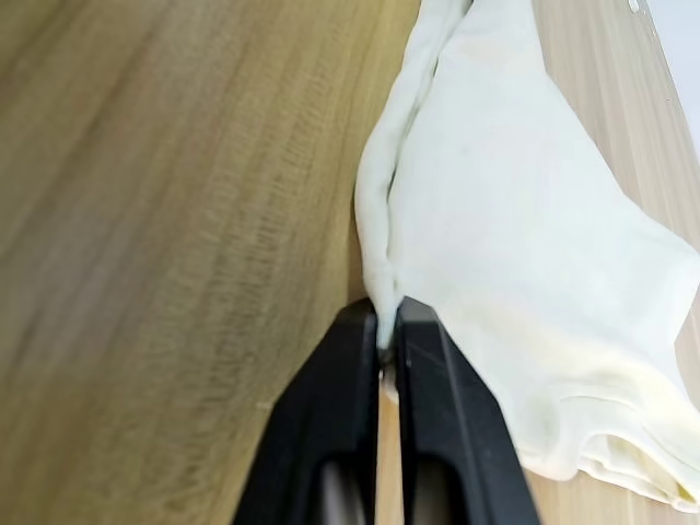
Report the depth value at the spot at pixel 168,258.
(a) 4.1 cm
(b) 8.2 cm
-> b
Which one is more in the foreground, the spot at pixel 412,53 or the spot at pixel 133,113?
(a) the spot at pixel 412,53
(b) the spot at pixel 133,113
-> b
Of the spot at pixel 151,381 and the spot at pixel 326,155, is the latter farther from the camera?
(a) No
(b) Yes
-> b
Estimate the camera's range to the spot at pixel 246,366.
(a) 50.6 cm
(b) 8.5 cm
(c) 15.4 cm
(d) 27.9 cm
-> b
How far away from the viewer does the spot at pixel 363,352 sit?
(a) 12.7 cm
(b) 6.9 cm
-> b
